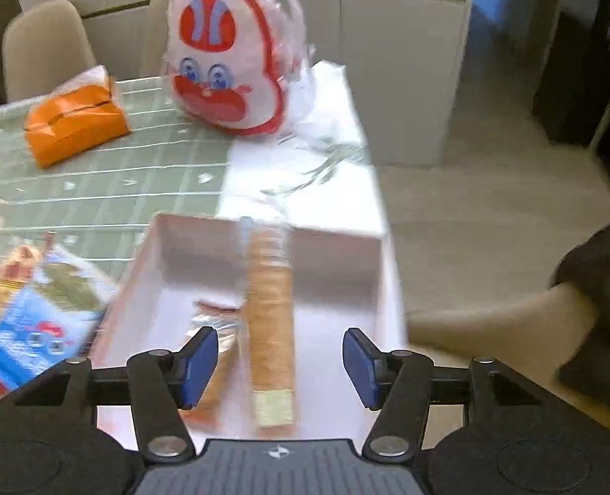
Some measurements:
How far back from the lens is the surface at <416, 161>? Estimated at 152.3 centimeters.
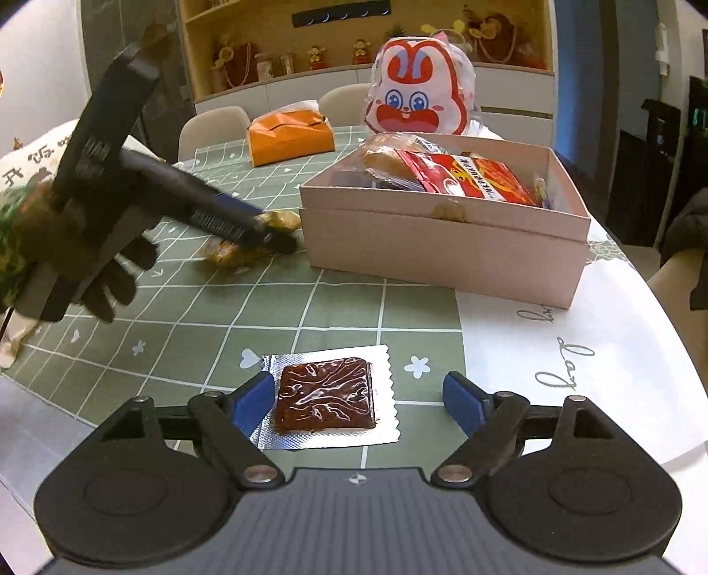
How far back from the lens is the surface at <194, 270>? Estimated at 27.7 centimeters.
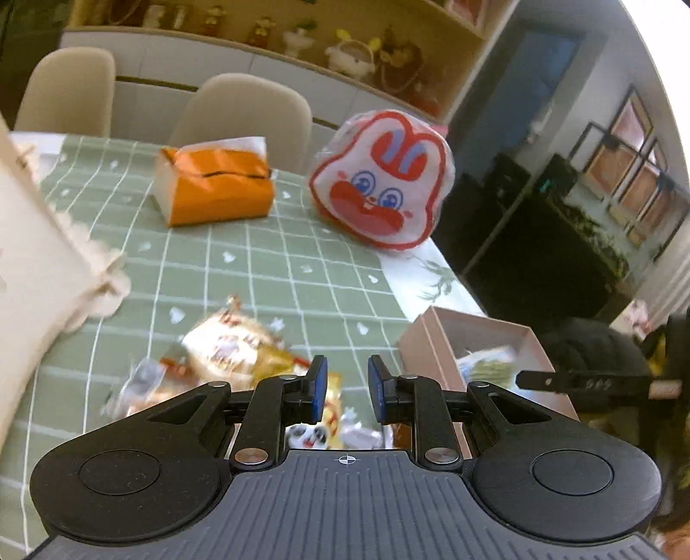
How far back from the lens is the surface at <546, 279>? Estimated at 178.8 centimeters.
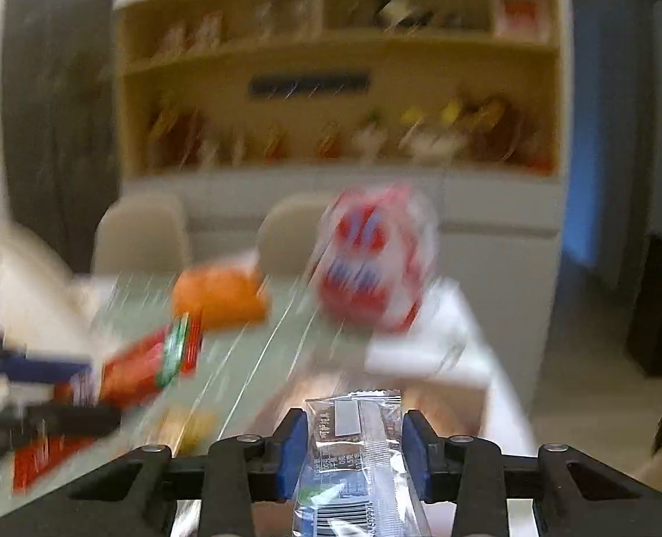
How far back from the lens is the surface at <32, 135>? Estimated at 161.7 centimeters.
